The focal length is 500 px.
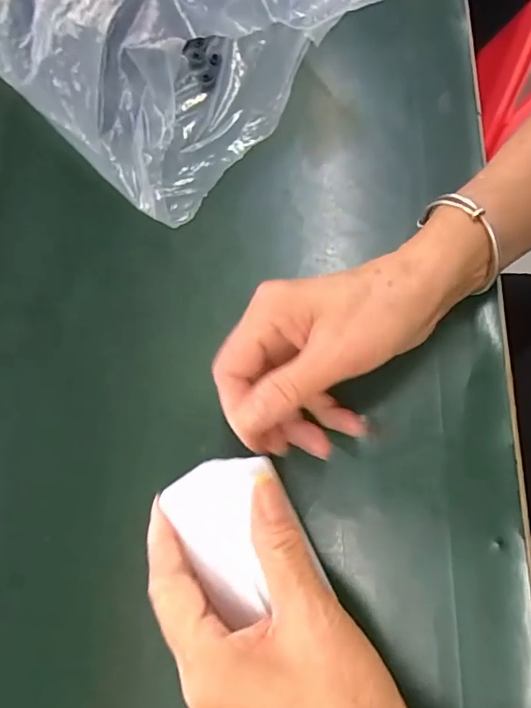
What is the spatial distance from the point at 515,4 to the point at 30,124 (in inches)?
30.25

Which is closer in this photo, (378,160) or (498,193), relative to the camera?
(498,193)

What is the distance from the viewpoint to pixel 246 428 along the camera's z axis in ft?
0.810

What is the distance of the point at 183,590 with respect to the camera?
22.0cm

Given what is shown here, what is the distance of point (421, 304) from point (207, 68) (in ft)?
0.872

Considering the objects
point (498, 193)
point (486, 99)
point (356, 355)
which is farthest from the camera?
point (486, 99)

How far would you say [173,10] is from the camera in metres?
0.264

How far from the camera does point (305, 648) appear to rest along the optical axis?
19.8cm

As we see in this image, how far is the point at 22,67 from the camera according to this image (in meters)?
0.344

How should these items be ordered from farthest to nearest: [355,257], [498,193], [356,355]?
[355,257] > [498,193] > [356,355]

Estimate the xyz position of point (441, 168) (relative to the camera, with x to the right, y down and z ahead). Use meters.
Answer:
(0.121, -0.128, 0.345)

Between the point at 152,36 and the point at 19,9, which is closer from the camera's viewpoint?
the point at 152,36

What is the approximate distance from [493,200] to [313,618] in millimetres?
219

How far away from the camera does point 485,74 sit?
2.891 feet

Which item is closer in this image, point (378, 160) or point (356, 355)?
point (356, 355)

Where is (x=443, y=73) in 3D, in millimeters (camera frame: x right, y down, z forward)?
(129, -203, 360)

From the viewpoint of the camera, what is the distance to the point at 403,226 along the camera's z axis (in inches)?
13.04

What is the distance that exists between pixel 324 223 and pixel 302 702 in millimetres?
264

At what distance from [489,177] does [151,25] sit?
203mm

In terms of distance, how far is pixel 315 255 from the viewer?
1.101 feet

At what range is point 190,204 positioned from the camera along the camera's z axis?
34.1cm

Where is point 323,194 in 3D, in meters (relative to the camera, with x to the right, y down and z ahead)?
(0.040, -0.111, 0.345)

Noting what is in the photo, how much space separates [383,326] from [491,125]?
992 millimetres
